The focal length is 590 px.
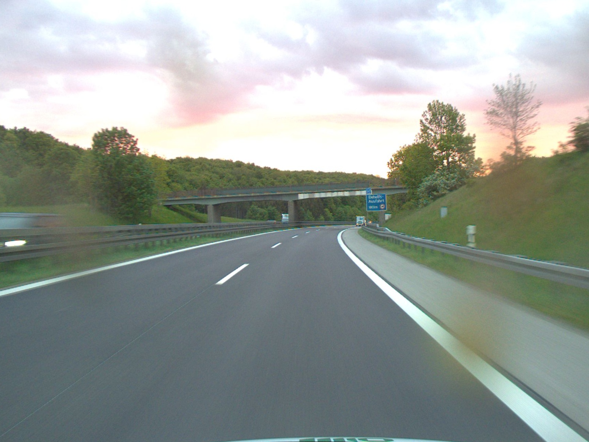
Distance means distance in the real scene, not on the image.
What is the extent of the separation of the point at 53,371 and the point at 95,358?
595 millimetres

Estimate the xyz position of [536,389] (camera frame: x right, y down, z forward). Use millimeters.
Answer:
(2229, 1478, 5417)

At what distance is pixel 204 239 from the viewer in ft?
122

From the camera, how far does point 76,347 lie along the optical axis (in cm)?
697

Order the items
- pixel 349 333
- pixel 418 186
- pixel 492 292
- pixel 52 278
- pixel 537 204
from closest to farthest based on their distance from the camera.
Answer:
pixel 349 333
pixel 492 292
pixel 52 278
pixel 537 204
pixel 418 186

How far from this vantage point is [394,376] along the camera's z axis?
5.84 m

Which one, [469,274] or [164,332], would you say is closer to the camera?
[164,332]

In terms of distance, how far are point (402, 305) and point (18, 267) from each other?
10536 mm

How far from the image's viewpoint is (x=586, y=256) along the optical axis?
15.1m

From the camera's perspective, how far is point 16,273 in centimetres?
1500

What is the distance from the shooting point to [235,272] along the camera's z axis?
17040mm

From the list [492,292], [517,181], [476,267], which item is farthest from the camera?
[517,181]

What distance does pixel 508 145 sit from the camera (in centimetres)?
5166

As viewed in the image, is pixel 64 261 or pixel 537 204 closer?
pixel 64 261

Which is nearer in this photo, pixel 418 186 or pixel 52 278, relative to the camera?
pixel 52 278

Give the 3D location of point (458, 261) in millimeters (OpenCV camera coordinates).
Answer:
(5010, 1182, 18034)

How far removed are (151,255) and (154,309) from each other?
13506mm

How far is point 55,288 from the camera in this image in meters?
12.5

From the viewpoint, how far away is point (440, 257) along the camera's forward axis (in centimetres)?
2023

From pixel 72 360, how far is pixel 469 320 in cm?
577

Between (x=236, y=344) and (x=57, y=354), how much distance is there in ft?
6.56

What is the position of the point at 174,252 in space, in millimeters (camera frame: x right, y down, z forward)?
(-5096, 1291, 25528)

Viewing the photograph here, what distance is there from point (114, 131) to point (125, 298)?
68974mm
